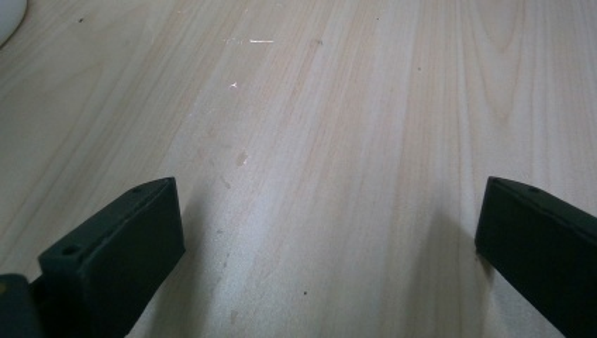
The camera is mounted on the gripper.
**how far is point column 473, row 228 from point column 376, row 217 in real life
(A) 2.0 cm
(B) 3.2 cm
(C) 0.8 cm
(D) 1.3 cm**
(B)

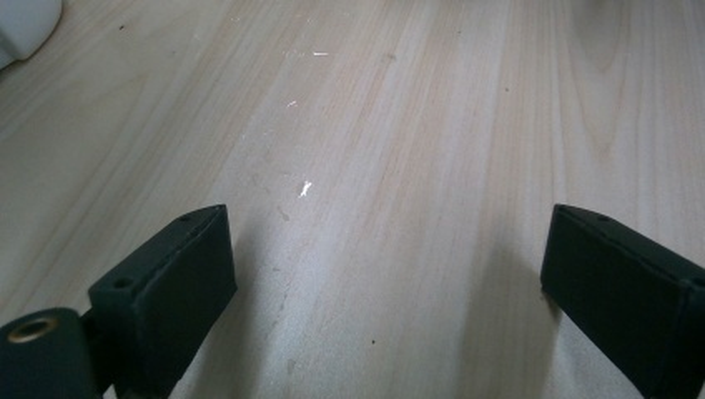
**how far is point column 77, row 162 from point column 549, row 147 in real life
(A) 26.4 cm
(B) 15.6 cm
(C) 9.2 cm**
(B)

